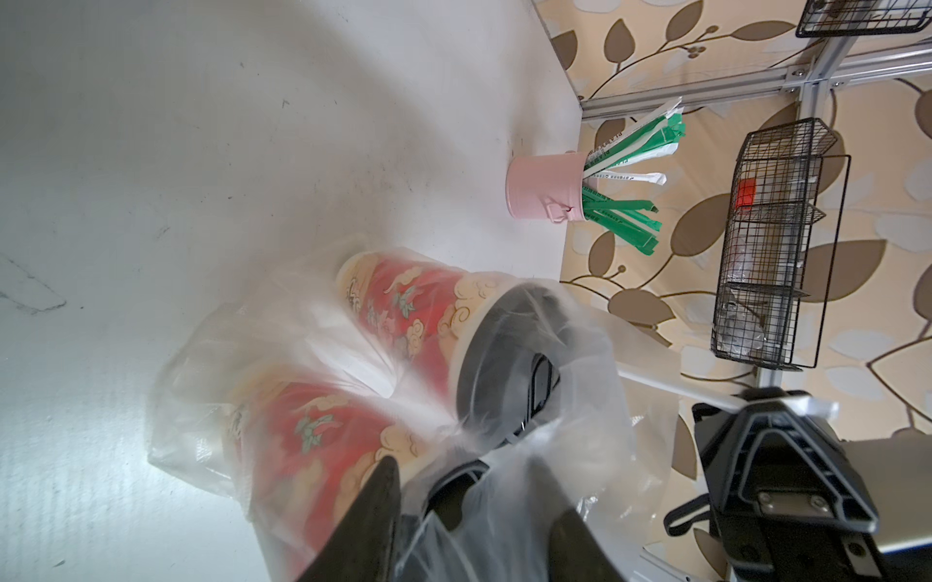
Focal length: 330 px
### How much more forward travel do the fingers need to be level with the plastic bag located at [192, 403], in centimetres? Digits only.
8.3

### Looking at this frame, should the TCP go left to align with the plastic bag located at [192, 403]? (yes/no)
yes

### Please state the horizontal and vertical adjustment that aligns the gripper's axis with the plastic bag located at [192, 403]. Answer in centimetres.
16.5 left, 5.7 down

